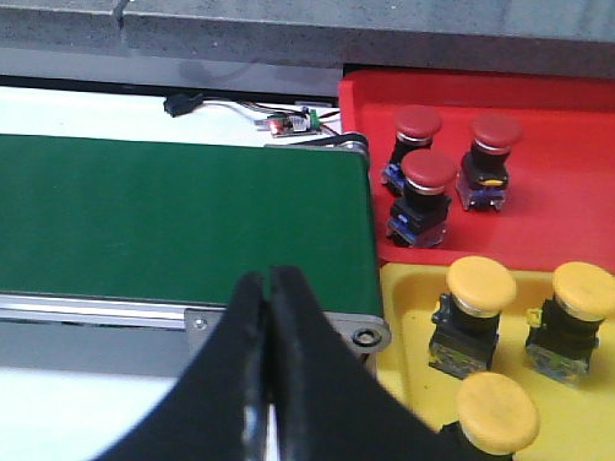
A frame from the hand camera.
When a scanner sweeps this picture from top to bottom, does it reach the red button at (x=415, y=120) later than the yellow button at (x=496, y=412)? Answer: No.
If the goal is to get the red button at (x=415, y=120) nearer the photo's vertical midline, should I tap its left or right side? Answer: Right.
